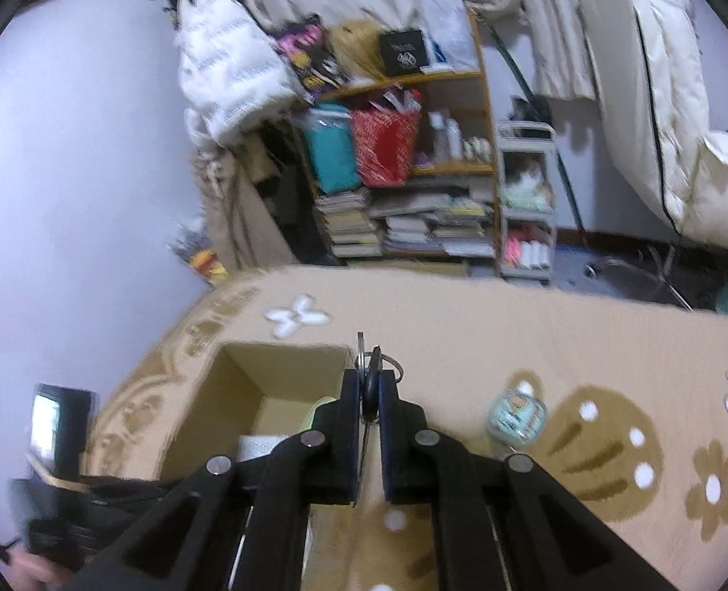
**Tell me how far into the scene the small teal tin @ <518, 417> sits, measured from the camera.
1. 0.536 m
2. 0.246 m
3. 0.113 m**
2

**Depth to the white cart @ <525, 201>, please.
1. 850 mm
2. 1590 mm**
1

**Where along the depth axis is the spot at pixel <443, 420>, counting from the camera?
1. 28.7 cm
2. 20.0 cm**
1

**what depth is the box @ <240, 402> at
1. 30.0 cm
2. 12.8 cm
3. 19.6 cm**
1

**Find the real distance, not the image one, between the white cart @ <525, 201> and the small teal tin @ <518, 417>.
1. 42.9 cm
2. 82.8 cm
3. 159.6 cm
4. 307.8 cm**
2

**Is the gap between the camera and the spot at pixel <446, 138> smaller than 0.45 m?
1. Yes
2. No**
2

